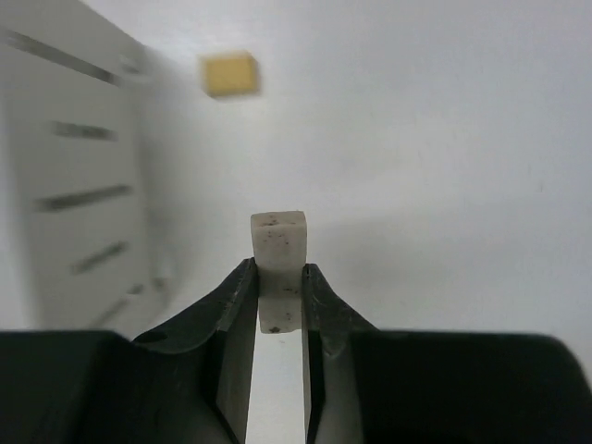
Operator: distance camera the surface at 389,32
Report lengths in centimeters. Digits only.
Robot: 23.1
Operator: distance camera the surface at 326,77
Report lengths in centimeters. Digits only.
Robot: 23.7
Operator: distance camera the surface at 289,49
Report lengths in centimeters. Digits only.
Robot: 23.3
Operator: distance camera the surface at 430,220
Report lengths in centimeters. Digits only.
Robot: 25.7
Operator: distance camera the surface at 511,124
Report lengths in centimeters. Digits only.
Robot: 24.4
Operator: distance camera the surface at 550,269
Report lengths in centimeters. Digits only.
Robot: 26.5
